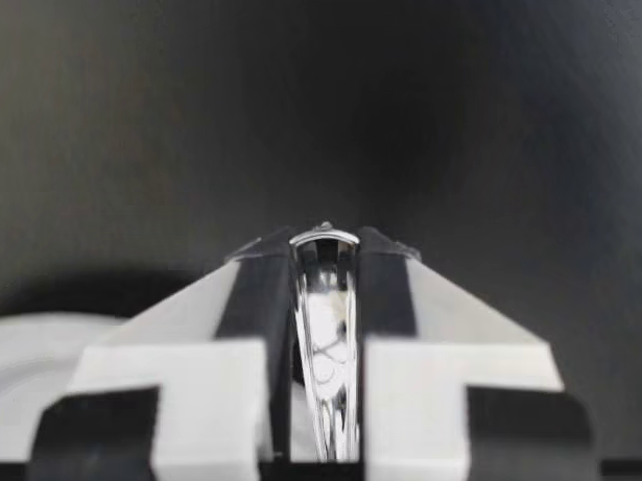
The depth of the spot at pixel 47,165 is 0.210 m.
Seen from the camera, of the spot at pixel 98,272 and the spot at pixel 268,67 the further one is the spot at pixel 98,272.
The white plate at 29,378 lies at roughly 0.245 m from the camera.
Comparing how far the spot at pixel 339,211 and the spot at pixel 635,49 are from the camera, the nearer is the spot at pixel 635,49.
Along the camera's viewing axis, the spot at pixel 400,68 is 0.170 m out.
